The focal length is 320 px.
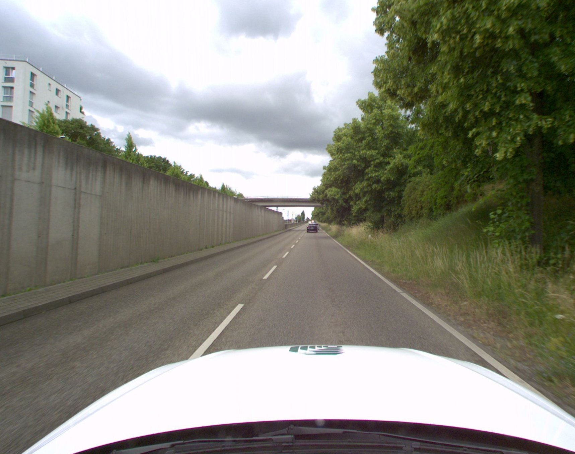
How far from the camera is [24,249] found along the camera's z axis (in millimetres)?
7038

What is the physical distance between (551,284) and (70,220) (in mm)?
9872

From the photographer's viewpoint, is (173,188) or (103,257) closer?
(103,257)

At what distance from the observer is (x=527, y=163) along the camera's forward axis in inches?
245

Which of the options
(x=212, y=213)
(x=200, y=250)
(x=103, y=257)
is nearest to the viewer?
(x=103, y=257)

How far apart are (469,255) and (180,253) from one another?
11.8 meters

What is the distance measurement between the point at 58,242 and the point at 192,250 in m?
8.39

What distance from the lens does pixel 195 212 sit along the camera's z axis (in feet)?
54.1

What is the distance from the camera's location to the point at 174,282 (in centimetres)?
906

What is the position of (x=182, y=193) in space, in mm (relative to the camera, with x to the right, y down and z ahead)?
(-4629, -1502, 14940)

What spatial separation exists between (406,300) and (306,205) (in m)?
62.1

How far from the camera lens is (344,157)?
19.4m

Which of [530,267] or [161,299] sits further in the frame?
[161,299]

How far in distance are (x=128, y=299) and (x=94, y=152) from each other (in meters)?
4.33

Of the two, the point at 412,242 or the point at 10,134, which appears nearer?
the point at 10,134

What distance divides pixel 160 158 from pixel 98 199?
252 ft

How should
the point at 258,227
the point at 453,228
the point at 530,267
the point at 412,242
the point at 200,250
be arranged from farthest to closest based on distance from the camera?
the point at 258,227 → the point at 200,250 → the point at 412,242 → the point at 453,228 → the point at 530,267

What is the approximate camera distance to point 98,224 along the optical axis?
30.5 feet

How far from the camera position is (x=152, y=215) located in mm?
12228

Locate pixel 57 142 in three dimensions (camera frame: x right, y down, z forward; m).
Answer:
(-5.21, -1.91, 7.80)

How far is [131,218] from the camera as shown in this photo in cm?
1083

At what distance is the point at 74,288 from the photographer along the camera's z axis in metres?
7.52

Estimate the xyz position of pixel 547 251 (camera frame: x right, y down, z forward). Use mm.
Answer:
(4601, 432, 5413)
